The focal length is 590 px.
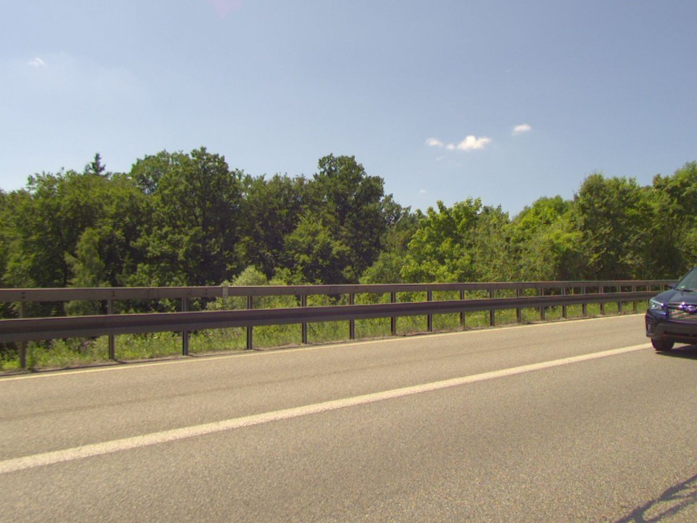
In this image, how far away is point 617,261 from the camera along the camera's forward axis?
33988 mm

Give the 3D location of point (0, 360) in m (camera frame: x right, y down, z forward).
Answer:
(-5.79, 1.58, 9.70)

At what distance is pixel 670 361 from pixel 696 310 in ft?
3.87

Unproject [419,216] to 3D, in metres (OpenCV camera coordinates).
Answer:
(4.32, -2.63, 36.71)

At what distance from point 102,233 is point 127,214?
11.6 feet

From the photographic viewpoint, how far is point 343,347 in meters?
11.2

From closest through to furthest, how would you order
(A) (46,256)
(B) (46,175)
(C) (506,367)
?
(C) (506,367)
(A) (46,256)
(B) (46,175)

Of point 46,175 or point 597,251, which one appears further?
point 46,175

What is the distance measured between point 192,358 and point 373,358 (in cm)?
308

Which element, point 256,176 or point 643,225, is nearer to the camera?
point 643,225

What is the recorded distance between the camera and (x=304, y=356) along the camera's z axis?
32.7 ft

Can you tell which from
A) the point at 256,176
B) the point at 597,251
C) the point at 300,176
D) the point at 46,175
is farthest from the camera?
the point at 300,176

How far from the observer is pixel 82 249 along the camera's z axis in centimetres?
5190

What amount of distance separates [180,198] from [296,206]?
68.4ft

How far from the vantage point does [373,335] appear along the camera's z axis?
45.4 ft

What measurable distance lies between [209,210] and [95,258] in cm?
1175

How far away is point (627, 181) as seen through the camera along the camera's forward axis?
3639 cm

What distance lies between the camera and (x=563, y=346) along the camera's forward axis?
11.5m

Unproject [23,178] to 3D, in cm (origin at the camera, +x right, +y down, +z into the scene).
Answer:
(-3238, -801, 5823)

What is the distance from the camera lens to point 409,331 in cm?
1442

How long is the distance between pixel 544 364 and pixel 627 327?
770 centimetres

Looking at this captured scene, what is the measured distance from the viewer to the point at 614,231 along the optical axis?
3685 cm
